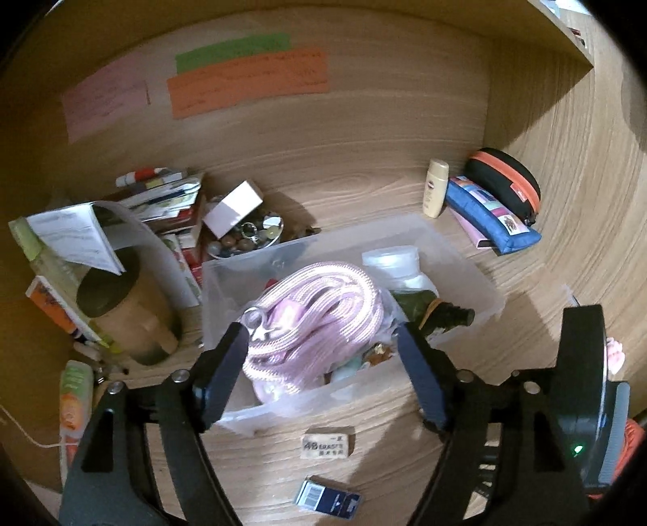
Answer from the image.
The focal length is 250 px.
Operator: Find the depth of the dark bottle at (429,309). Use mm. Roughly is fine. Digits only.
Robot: 183
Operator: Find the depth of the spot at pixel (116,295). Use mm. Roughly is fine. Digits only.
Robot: 164
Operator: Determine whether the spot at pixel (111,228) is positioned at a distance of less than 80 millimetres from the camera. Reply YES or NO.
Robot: NO.
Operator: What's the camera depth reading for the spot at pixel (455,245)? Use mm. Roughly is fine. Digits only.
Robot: 352
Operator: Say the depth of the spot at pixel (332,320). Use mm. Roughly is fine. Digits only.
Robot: 171
